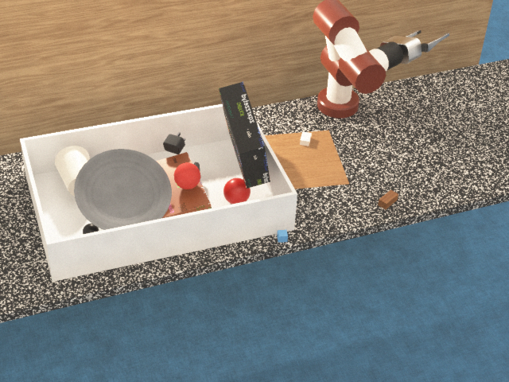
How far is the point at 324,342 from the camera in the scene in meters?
2.987

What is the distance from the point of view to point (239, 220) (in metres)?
2.273

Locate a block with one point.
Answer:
(388,199)

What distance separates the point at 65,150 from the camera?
2424 millimetres

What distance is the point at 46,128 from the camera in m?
2.840

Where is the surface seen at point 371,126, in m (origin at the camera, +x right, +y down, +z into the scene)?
(0.333, -0.184, 2.696)

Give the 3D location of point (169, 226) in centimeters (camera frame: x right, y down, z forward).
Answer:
(-19.7, 8.2, 221.0)

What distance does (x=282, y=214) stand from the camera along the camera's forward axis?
2.310m

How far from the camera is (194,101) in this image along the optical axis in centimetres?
297.3

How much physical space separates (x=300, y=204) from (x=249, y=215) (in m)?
0.207

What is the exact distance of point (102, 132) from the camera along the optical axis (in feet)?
8.084

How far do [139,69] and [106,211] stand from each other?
2.251 feet

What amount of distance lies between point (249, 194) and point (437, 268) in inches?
43.33

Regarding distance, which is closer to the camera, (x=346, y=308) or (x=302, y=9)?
(x=302, y=9)

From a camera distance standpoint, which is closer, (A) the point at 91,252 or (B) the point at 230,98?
(A) the point at 91,252

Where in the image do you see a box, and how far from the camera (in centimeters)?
(245, 134), 226.7 centimeters

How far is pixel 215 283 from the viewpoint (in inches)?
124.47

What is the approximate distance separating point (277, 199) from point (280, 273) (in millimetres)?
974

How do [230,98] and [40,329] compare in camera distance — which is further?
[40,329]
